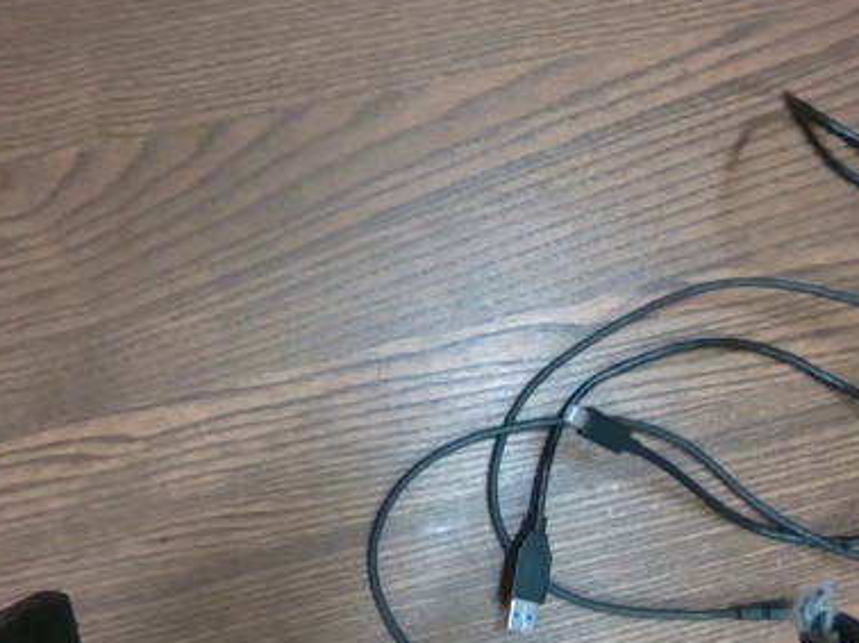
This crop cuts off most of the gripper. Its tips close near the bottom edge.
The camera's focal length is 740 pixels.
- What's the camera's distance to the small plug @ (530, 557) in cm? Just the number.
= 31
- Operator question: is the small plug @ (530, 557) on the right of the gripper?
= yes
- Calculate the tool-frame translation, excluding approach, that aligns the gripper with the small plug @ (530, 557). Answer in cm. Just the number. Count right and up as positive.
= 3, -13
